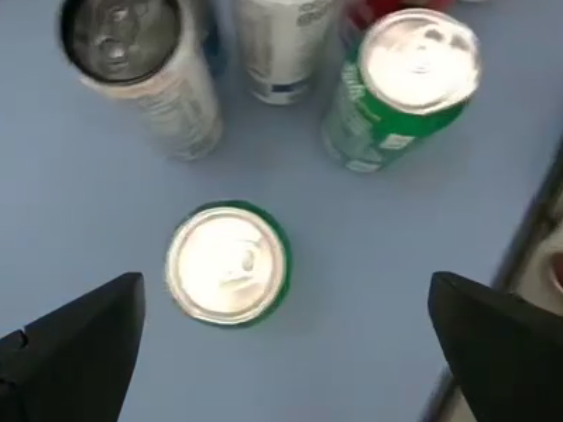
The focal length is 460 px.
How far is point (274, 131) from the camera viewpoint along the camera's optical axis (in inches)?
13.54

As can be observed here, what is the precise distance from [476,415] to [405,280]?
25.7 cm

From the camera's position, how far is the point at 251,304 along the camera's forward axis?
0.211 m

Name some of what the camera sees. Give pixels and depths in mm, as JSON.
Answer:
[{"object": "lone green can", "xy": [229, 264], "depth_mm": 213}]

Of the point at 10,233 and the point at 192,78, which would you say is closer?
the point at 192,78

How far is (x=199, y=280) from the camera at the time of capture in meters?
0.212

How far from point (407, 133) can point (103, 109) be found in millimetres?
224

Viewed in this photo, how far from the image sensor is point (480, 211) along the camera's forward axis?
35.1 centimetres

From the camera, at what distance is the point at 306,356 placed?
334 millimetres

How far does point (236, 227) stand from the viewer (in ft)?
0.703

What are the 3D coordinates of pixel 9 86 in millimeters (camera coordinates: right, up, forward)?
(-207, 95, 330)

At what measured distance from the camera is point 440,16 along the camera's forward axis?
0.735 ft

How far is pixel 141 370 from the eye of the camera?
0.322 meters

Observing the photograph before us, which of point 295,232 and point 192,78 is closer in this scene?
point 192,78

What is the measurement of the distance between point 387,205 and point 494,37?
0.504ft

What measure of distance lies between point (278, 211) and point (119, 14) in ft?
0.613

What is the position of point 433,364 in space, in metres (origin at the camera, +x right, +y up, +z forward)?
(0.110, -0.112, 0.341)
